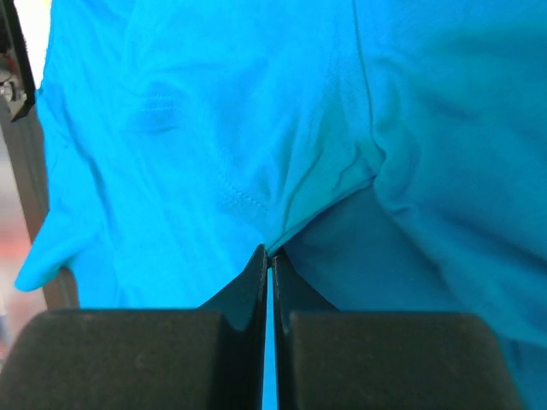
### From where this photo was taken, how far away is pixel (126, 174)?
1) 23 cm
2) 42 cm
1

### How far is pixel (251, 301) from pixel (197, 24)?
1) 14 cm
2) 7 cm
1

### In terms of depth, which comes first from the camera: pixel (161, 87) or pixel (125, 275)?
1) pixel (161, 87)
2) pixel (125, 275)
1

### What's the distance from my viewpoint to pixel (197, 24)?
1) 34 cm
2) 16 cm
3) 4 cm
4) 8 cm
2

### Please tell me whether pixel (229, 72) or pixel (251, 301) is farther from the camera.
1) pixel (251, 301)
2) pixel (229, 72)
2

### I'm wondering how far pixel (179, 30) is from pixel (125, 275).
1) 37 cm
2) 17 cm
2

